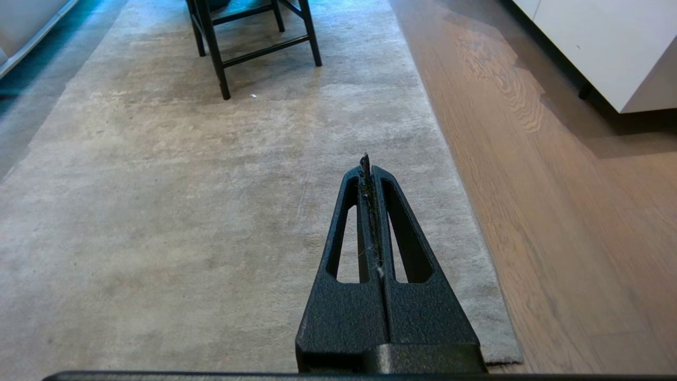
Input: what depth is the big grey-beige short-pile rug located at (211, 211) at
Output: It's about 966 mm away.
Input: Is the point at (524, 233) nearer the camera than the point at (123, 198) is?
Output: Yes
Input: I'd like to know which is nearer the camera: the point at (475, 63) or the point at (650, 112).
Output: The point at (650, 112), by the look of it.
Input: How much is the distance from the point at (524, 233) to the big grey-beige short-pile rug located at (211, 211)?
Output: ~837 mm
